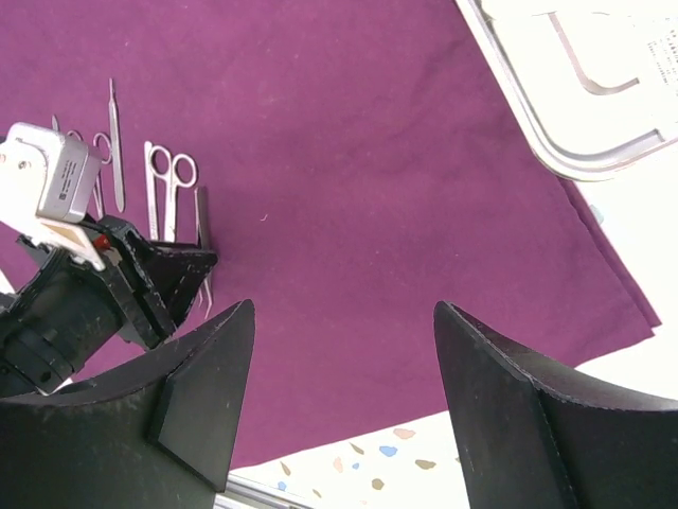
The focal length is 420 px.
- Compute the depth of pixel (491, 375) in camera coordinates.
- approximately 92 mm
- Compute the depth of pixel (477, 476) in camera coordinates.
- approximately 101 mm
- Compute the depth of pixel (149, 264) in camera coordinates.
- approximately 283 mm
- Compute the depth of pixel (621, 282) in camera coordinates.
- approximately 236 mm
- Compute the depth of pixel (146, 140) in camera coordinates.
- approximately 363 mm
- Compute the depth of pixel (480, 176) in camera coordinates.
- approximately 251 mm
